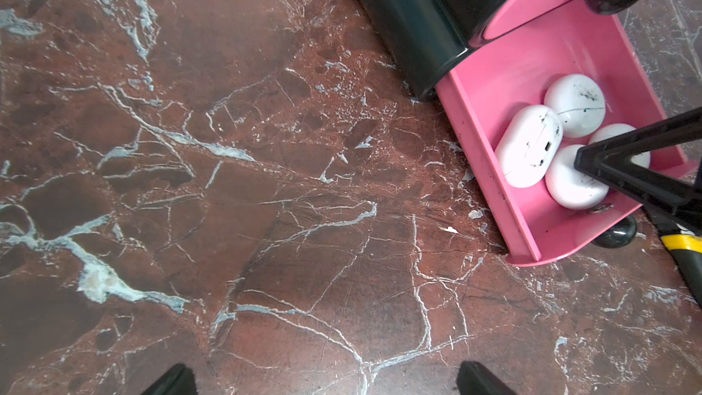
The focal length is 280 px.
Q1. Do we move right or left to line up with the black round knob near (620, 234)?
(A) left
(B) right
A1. B

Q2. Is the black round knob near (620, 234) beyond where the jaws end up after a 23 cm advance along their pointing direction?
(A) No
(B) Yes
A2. A

